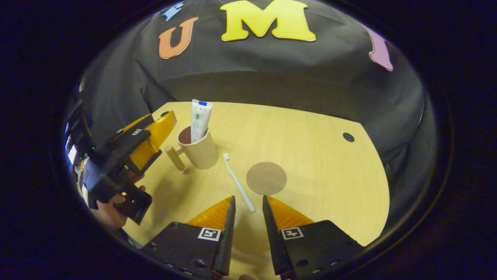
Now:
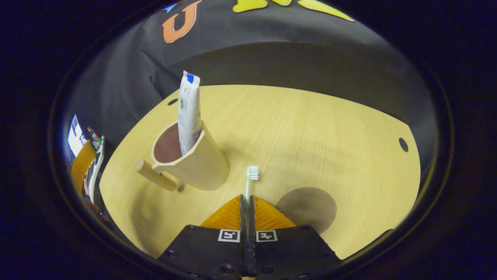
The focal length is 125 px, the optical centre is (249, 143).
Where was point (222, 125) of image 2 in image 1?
[210, 130]
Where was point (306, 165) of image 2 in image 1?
[264, 150]
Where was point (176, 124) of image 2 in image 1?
[189, 127]
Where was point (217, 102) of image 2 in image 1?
hidden
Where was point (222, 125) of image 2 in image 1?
[210, 131]
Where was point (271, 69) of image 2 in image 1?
[243, 90]
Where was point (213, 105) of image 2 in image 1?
hidden
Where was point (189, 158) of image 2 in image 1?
[203, 141]
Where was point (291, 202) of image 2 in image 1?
[257, 169]
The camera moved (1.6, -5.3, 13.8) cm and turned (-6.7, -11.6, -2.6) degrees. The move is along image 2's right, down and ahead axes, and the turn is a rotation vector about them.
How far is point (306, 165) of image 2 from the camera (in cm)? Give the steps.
Same point in image 1: (264, 150)
Lens distortion: too large to triangulate
Estimated depth: about 17.9 cm
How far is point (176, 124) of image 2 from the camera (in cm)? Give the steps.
Same point in image 1: (189, 127)
Lens distortion: too large to triangulate
Estimated depth: about 14.6 cm
